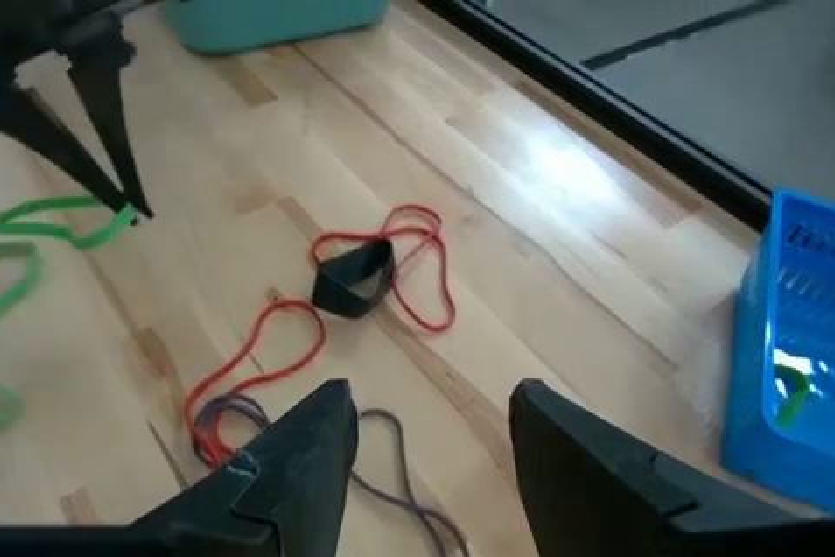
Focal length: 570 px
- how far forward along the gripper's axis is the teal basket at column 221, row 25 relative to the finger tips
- 37.7 cm
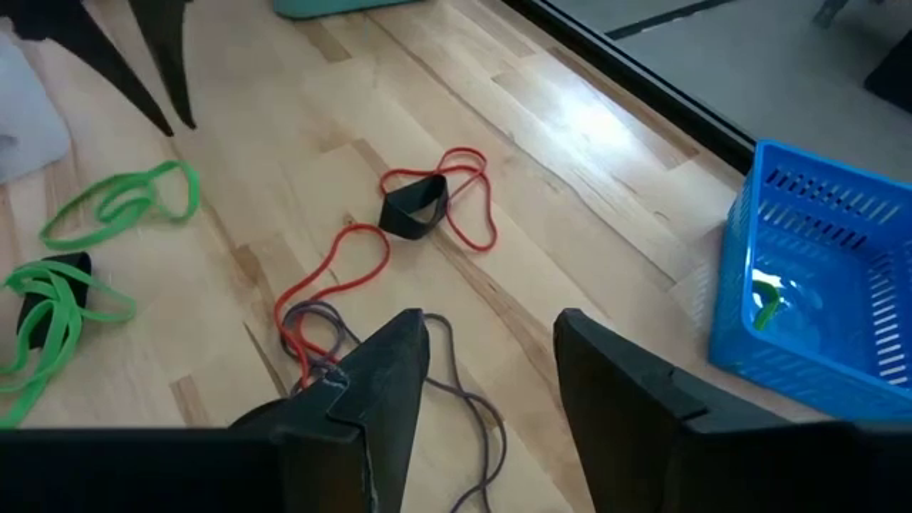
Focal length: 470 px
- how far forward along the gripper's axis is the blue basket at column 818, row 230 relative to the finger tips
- 19.9 cm
